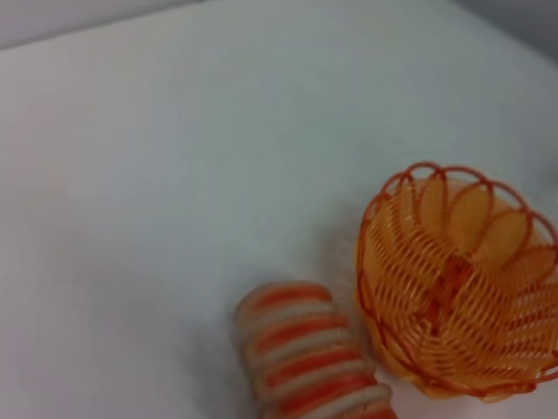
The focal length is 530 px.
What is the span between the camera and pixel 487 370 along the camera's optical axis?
29.0 cm

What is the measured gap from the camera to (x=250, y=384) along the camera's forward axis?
0.255 m

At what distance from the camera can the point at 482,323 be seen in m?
0.320

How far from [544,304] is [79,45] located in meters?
0.365

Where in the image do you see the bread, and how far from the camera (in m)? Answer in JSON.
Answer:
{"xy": [303, 346], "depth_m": 0.241}

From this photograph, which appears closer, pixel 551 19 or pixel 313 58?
pixel 313 58

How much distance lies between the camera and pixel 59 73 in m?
0.370

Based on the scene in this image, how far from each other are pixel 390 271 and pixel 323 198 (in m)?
0.076

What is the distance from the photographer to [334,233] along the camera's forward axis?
352 mm

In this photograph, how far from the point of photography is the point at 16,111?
333 mm

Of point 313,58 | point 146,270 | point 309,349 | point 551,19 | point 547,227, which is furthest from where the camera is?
point 551,19

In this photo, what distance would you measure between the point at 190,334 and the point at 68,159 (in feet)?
0.440

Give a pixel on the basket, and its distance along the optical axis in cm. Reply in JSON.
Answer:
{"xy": [453, 289], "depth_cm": 33.1}

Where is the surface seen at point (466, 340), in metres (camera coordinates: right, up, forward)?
(0.110, -0.074, 0.306)

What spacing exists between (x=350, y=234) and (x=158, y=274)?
136 millimetres

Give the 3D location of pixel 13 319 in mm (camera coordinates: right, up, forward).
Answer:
(-118, -49, 244)

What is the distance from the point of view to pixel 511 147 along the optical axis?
20.23 inches

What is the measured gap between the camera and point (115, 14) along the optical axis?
0.432m

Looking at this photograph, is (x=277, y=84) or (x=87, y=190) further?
(x=277, y=84)
